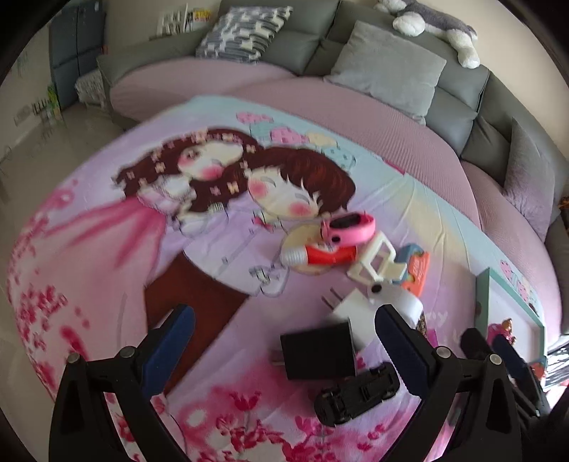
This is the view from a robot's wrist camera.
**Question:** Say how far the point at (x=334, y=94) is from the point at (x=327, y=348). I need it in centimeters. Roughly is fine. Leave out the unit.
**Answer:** 67

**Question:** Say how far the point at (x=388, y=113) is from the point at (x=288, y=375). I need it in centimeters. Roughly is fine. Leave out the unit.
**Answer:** 71

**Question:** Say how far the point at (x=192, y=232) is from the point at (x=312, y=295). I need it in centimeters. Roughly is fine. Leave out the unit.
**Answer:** 13

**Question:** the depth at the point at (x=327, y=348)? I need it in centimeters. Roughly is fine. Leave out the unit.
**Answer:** 13

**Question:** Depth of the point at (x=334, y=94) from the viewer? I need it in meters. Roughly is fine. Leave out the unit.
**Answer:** 0.54

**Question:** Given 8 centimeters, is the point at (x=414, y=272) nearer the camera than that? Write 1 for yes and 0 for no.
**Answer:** 0

